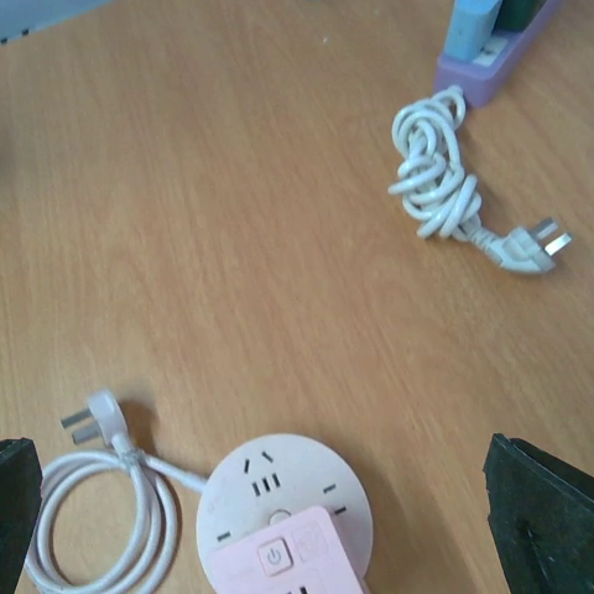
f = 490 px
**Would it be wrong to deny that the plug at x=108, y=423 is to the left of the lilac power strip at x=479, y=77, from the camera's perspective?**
yes

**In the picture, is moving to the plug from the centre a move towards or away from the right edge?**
away from

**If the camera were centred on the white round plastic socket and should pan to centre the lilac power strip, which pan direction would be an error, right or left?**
left

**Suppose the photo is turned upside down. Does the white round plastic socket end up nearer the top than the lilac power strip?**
yes

